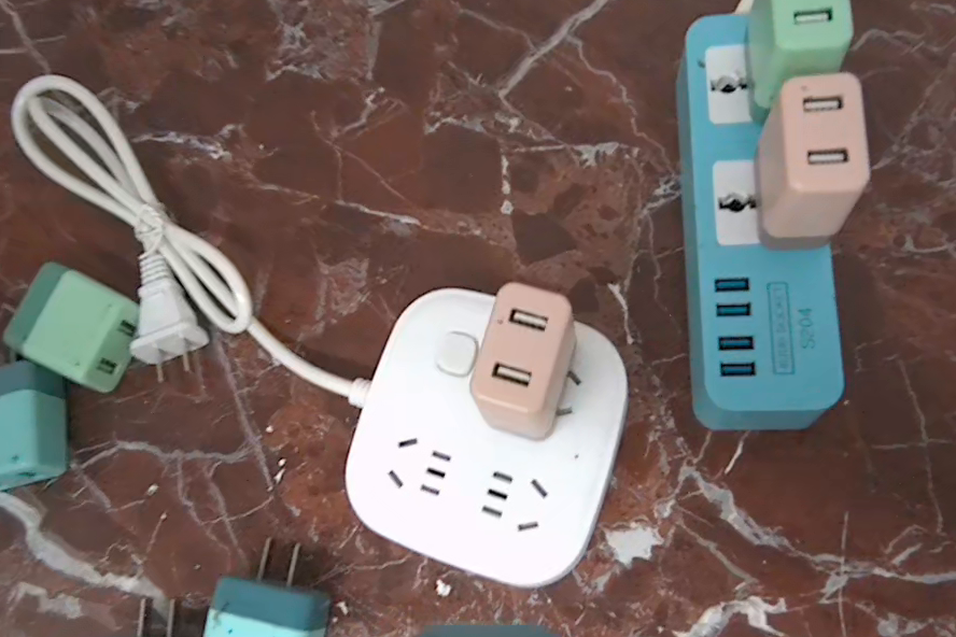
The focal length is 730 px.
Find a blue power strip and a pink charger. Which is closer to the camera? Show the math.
Blue power strip: pixel (764, 321), depth: about 27.4 cm
Pink charger: pixel (522, 358), depth: about 23.7 cm
Compare the depths: 23.7 < 27.4
Closer: pink charger
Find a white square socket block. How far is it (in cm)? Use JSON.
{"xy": [484, 509], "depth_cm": 27.3}
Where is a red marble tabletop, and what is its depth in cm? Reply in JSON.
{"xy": [931, 522], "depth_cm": 27.8}
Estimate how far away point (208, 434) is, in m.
0.33
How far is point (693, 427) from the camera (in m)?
0.30
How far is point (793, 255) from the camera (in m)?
0.28
